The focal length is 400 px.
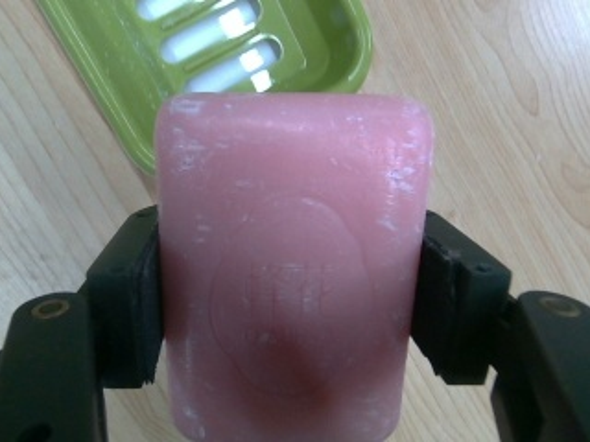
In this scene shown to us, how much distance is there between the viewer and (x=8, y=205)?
152 millimetres

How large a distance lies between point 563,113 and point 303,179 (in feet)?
0.57

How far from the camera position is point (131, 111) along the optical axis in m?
0.13

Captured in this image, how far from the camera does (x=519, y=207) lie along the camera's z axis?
19.4 centimetres

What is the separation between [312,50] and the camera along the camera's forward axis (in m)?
0.15

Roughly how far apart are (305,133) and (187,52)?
0.10m

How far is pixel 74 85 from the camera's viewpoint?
0.15 meters

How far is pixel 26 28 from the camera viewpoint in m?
0.14

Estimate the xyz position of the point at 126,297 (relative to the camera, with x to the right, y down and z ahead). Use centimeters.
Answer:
(-2.9, 1.3, 6.6)

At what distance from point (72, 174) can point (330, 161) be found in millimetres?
129

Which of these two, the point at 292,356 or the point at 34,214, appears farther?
the point at 34,214

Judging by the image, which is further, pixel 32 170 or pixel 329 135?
pixel 32 170

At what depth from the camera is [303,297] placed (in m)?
0.07

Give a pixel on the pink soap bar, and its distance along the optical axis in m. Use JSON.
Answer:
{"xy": [292, 277], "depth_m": 0.074}

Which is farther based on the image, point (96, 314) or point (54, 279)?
point (54, 279)

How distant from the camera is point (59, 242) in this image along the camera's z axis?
158 mm

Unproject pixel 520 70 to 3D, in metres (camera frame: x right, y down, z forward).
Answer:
(0.099, -0.066, 0.186)
